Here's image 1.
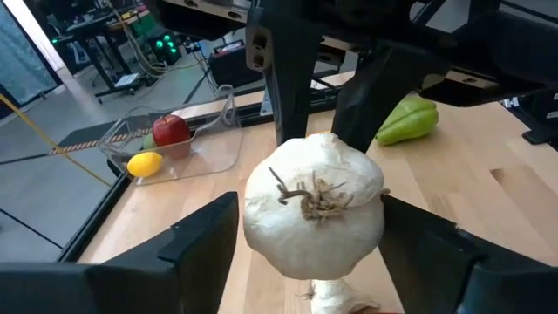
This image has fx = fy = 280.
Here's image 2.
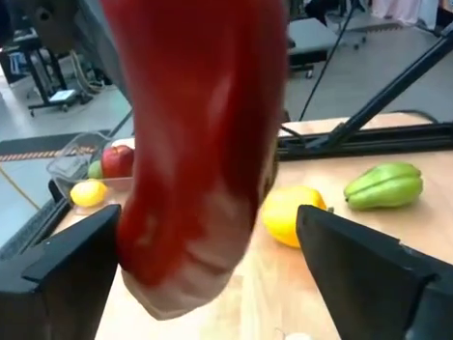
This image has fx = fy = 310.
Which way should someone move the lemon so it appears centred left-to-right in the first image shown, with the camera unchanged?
right
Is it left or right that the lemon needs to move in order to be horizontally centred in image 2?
right
